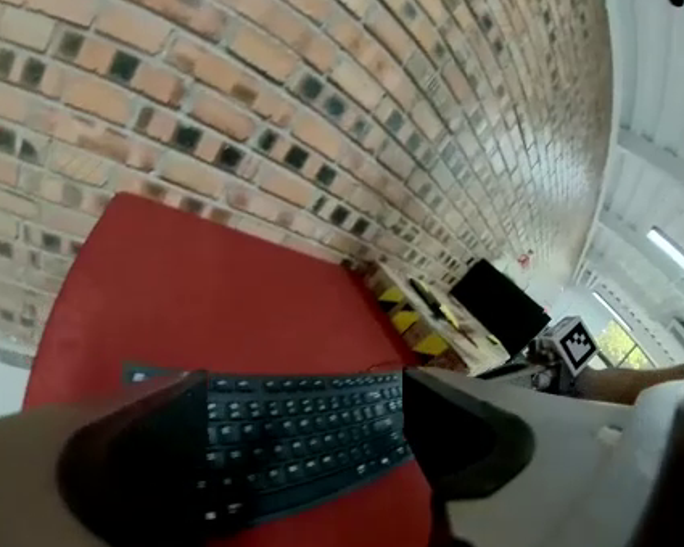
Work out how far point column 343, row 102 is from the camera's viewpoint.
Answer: 396 millimetres
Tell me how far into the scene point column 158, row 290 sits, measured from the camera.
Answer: 239 millimetres
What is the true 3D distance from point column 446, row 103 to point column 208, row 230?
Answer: 604 millimetres
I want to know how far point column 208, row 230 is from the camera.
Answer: 399 millimetres
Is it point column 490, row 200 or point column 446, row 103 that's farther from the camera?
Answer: point column 490, row 200
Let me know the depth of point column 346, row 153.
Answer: 473 millimetres
